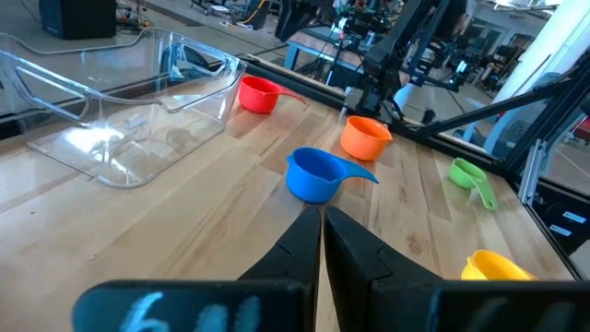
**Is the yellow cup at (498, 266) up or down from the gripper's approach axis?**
down

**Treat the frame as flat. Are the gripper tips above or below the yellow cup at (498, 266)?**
above

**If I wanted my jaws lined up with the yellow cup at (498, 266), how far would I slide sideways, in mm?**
226 right

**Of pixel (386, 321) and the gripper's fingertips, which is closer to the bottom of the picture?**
pixel (386, 321)

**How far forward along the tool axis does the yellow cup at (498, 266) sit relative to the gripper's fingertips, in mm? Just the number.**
192

